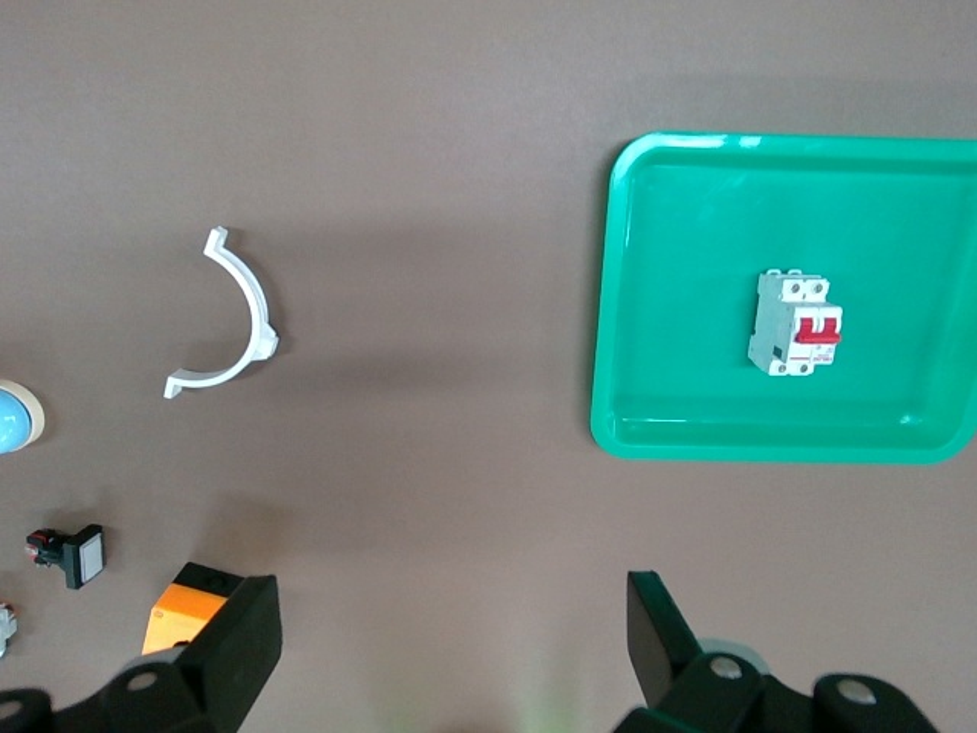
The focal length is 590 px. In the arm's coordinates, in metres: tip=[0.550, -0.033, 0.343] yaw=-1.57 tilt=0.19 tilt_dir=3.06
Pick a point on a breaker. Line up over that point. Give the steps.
Breaker: at (796, 336)
Spot straight below the gripper: (480, 314)
Gap right in the image ≈ 0.233 m
Gap up in the image ≈ -0.005 m
Image right, in the arm's axes = (cos(yaw), sin(yaw)) = (cos(-1.57), sin(-1.57)) = (0.001, -1.000)
Image up, in the arm's axes = (-sin(yaw), cos(yaw)) = (1.000, 0.001)
Move = gap right × image right + gap up × image up = 0.233 × (0.001, -1.000) + (-0.005) × (1.000, 0.001) = (-0.005, -0.233) m
Target = tip + move = (0.550, -0.033) + (-0.005, -0.233) = (0.545, -0.266) m
Distance to move = √((-0.005)² + (-0.233)²) = 0.233 m
Lined up to begin with (within 0.02 m)? 0.233 ≥ 0.02, so no
